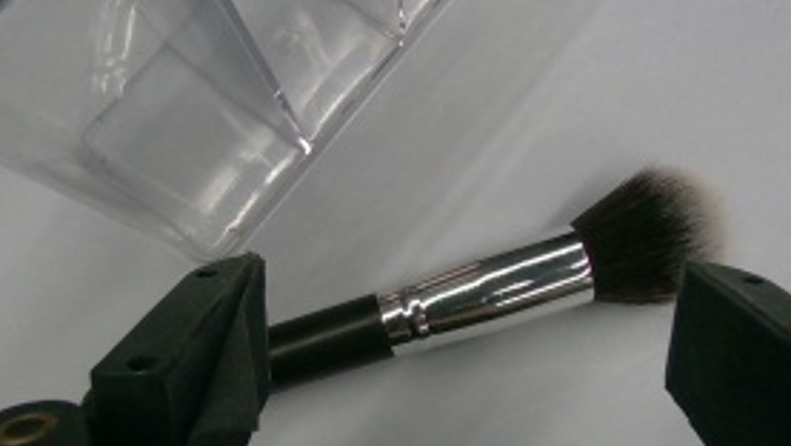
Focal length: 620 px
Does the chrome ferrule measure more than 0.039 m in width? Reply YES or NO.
NO
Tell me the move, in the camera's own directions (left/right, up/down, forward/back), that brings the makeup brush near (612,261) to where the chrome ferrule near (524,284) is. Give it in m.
left: 0.021 m / down: 0.005 m / forward: 0.001 m
